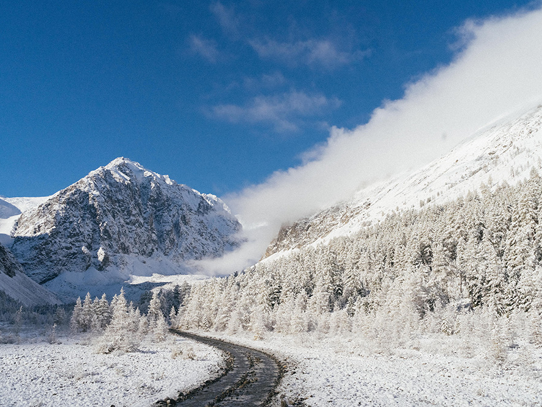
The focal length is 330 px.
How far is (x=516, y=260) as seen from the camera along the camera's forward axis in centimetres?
4079

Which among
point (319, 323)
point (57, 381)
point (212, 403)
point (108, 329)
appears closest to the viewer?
point (212, 403)

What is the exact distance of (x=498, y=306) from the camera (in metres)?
38.3

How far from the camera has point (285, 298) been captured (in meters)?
72.0

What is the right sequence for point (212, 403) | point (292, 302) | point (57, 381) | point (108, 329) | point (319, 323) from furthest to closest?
point (292, 302) > point (319, 323) > point (108, 329) > point (57, 381) > point (212, 403)

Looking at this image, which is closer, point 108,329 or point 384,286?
point 108,329

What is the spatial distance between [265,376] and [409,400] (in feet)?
38.0

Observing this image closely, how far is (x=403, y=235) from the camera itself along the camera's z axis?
75.7 m

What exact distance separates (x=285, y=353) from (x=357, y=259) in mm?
43634

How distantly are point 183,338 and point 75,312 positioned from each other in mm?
27822

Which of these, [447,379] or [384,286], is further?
[384,286]

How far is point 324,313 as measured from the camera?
187 ft

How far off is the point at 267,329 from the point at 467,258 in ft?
133

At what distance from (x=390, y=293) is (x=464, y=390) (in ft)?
120

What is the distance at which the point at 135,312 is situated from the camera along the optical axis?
70340mm

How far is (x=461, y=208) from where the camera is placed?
71.3 metres

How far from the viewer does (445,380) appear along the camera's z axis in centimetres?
1967

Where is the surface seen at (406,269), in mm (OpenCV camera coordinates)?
(22377, 10862, 53385)

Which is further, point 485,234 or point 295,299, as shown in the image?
point 295,299

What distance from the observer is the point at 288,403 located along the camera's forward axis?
16.4 metres

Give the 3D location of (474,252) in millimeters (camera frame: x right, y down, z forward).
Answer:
(30079, 7331, 47611)

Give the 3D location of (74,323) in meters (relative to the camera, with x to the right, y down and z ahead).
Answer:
(-43.84, 26.83, 75.45)

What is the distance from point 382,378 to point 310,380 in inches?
185
